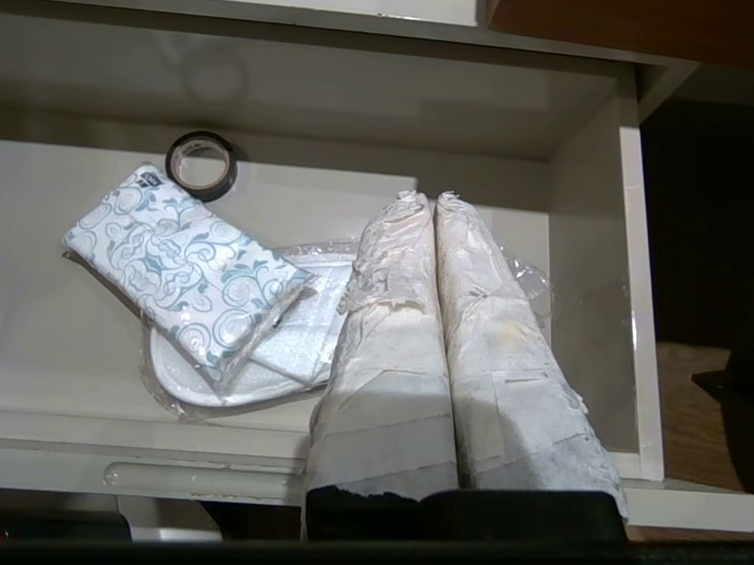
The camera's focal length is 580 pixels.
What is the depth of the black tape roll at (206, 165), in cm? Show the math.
Actual size ≈ 7.0 cm
Endpoints: (176, 141), (231, 186)
Size in the image = √((231 - 176)² + (186 - 141)²) = 71 px
Distance from the camera = focal length · actual size / size in the image = 580 · 7.0 / 71 = 57.2 cm
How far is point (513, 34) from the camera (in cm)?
37.2
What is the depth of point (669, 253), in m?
1.006
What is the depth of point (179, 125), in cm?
55.3
